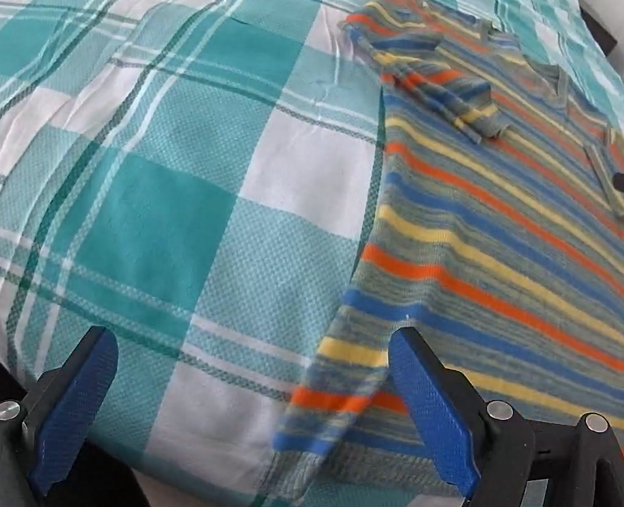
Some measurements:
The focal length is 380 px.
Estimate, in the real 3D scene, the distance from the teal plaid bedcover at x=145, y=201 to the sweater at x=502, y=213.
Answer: Around 249 millimeters.
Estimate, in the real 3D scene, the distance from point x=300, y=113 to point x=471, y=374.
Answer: Around 203 millimeters.
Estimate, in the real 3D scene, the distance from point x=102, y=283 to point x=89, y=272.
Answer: Around 9 millimeters.
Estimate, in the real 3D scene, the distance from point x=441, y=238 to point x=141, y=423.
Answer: Around 207 millimeters.
